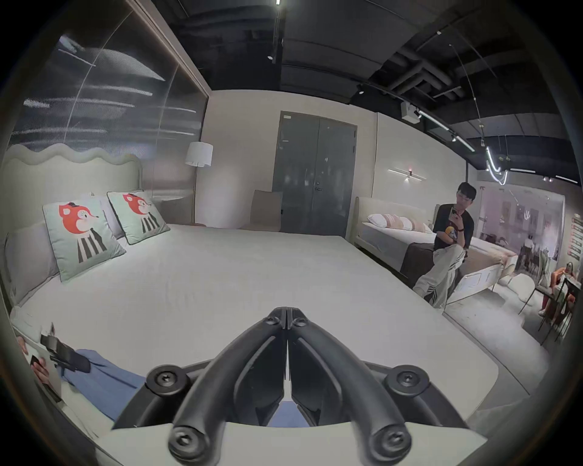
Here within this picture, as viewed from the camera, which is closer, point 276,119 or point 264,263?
point 264,263

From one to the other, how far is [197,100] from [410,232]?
4.110m

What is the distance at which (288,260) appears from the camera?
0.859 m

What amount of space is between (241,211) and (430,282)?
108.95 inches

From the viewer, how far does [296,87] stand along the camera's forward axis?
2300 millimetres

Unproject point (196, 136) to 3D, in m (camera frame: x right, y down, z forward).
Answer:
(-1.608, -1.650, 2.325)

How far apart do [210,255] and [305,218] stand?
93.06 inches

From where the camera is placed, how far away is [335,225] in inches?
123.22

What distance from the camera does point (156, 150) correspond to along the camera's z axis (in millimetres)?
1416

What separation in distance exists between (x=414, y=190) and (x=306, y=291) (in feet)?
12.532

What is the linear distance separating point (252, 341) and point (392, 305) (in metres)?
0.620

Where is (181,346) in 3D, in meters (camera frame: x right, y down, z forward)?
(-0.242, 0.247, 0.276)

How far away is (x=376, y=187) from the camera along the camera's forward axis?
3.004 meters

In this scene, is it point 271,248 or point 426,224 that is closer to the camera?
point 271,248

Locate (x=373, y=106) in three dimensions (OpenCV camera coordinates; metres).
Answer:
(1.665, -2.601, 2.635)

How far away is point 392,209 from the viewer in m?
2.906

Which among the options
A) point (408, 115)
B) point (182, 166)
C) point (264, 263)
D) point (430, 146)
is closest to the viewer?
point (264, 263)

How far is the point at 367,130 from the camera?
2.742 meters

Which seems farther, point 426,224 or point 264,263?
point 426,224

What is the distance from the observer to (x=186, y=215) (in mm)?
2412

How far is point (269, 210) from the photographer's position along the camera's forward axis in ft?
6.769

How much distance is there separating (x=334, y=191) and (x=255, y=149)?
1.564 metres

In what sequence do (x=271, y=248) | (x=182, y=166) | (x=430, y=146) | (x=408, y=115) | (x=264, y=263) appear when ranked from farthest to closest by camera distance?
1. (x=430, y=146)
2. (x=408, y=115)
3. (x=182, y=166)
4. (x=271, y=248)
5. (x=264, y=263)
